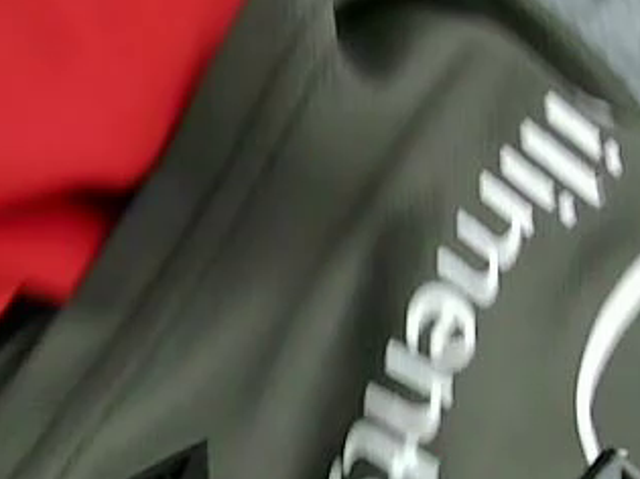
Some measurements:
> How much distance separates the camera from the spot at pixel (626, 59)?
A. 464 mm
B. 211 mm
B
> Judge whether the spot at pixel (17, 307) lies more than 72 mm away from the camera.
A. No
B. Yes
B
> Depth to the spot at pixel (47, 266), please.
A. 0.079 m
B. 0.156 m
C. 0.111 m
B
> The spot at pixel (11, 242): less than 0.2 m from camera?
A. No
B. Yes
B
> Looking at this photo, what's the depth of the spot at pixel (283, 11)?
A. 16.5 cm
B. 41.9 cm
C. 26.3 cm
A
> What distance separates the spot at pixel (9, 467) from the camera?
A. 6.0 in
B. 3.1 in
A
